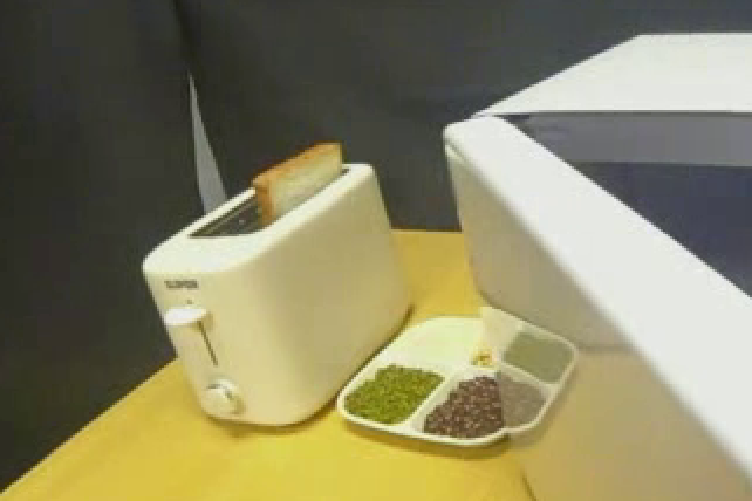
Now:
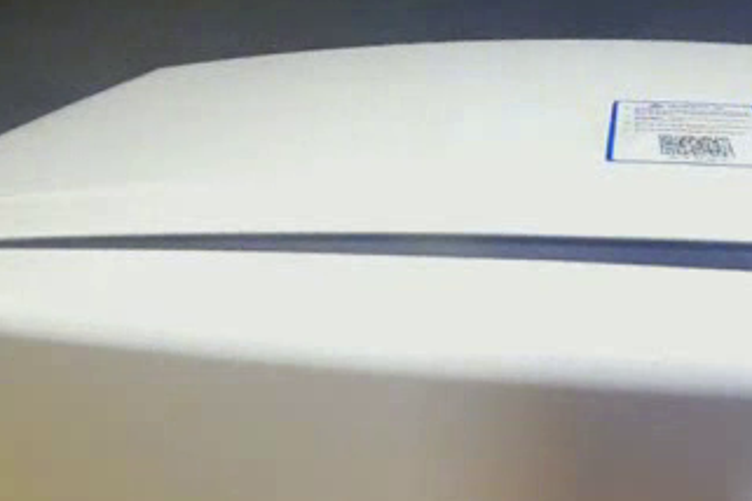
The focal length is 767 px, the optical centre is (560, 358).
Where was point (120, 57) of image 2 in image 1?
[553, 28]
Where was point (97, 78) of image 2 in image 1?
[530, 44]
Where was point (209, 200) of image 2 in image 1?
out of view
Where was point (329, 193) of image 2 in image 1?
out of view
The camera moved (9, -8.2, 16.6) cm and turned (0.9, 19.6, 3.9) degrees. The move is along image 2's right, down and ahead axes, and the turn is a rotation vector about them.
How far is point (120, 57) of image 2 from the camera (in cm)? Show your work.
In image 1: (553, 28)
Lens distortion: too large to triangulate
Depth by eye: about 52.0 cm
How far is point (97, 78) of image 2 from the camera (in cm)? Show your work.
In image 1: (530, 44)
Lens distortion: too large to triangulate
Depth by eye: about 52.8 cm
